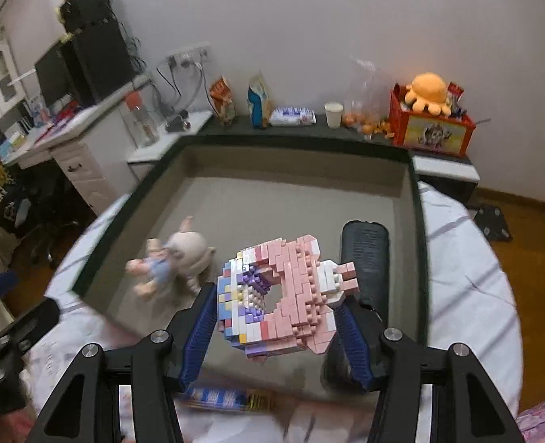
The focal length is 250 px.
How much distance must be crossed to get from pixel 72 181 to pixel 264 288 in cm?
125.6

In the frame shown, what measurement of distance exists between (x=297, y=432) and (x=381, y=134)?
1.013m

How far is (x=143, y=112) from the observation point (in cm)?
90.6

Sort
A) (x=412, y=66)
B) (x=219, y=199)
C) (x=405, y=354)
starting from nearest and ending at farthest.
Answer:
(x=405, y=354), (x=219, y=199), (x=412, y=66)

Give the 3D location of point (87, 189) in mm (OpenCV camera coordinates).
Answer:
(-878, -158, 931)

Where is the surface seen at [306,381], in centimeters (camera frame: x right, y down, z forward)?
(2.5, 11.7, 15.4)

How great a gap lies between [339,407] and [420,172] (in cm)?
83.3

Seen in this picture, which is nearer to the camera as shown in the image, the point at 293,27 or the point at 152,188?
the point at 152,188

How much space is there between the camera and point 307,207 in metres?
0.263

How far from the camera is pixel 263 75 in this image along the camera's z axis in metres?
0.952

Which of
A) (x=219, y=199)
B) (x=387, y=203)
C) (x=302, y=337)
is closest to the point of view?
(x=302, y=337)

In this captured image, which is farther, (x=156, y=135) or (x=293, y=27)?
(x=156, y=135)

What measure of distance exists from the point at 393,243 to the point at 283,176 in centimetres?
14.6

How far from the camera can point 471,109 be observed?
2.548 ft

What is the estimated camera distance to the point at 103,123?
79.9 cm

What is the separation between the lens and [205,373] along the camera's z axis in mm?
160

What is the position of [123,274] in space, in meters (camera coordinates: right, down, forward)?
(-0.161, 0.057, 0.229)

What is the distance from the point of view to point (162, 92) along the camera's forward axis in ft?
3.528

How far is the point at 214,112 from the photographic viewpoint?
1144 millimetres

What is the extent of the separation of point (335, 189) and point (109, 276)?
263mm

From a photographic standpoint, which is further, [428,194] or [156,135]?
[156,135]

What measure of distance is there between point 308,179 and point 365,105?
2.610 feet

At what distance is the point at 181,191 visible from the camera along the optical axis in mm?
308
